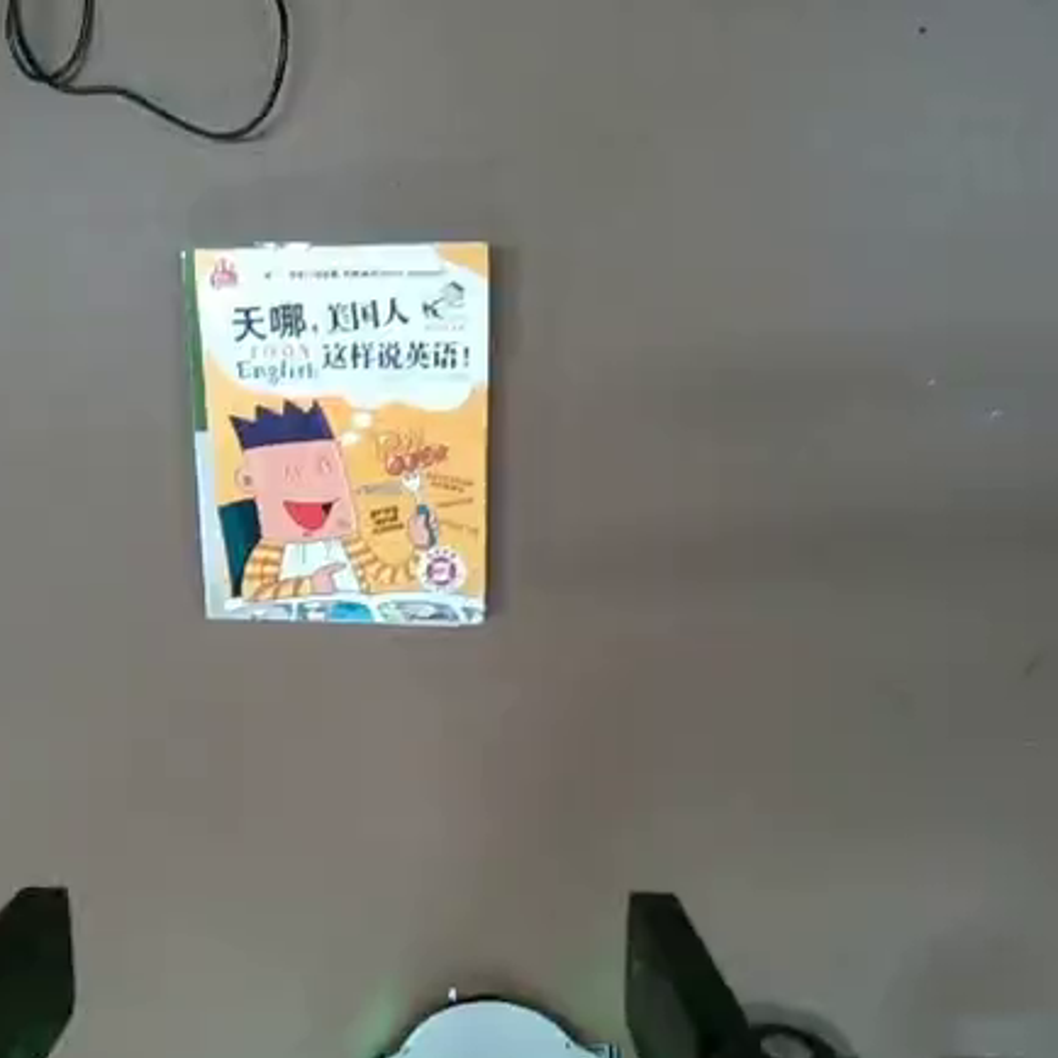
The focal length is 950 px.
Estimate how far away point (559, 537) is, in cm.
62.6
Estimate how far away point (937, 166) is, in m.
0.541
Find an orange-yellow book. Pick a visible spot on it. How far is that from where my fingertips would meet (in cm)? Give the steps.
Where the fingertips would meet: pixel (354, 905), depth ≈ 15.6 cm
Orange-yellow book: pixel (340, 432), depth ≈ 58.8 cm
Forward = object depth - fingertip depth = 58.8 - 15.6 = 43.2 cm
Right of the fingertips ≈ -3.1 cm
Down from the fingertips ≈ -15.4 cm
Distance = sqrt(forward^2 + right^2 + down^2) = sqrt(43.2^2 + (-3.1)^2 + (-15.4)^2) = 46.0 cm
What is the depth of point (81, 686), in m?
0.688
